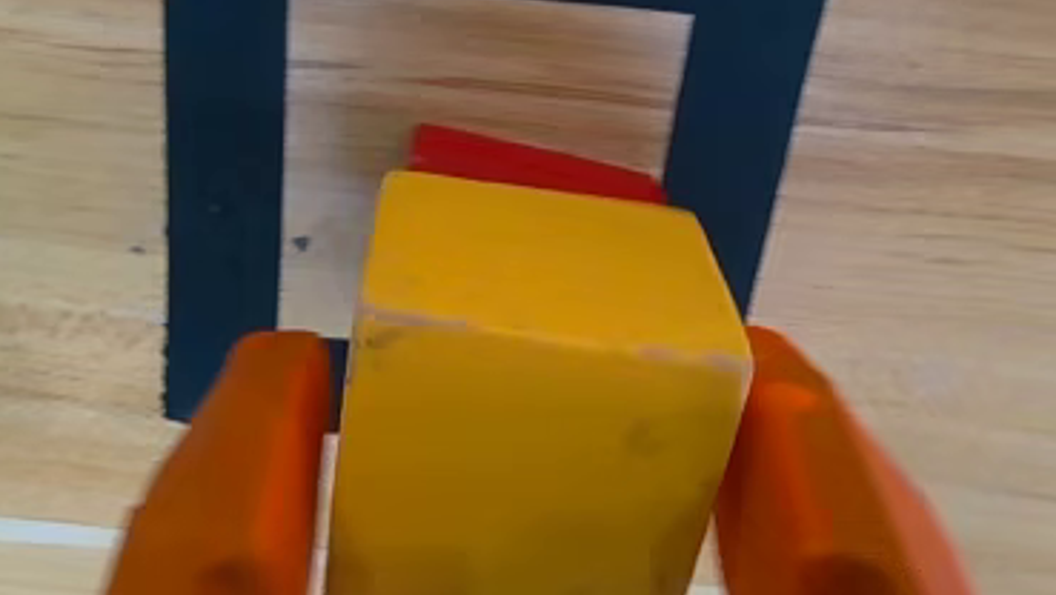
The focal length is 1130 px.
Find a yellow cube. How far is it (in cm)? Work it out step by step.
Location: (539, 410)
Edge pixels: (346, 381), (730, 443)
Apparent size = sqrt((730 - 346)**2 + (443 - 381)**2) = 389 px
True size ~ 4.2 cm
Depth = focal length * true size / apparent size = 1130 * 4.2 / 389 = 12.2 cm
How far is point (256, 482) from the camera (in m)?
0.11
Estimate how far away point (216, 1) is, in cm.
17.4
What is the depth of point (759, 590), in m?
0.11
